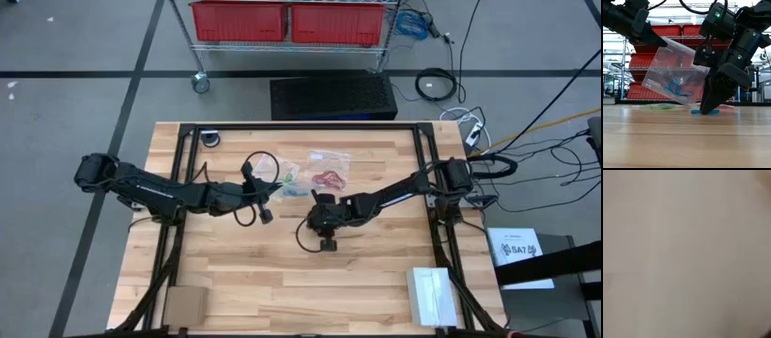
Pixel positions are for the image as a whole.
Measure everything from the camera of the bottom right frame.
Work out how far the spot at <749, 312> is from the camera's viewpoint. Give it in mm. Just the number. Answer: 101
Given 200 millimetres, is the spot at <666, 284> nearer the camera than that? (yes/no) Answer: yes
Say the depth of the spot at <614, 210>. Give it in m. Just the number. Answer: 0.12
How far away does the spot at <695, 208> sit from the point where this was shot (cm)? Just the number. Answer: 11
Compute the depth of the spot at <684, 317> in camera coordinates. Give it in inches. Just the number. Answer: 4
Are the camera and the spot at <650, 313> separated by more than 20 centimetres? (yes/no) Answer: no
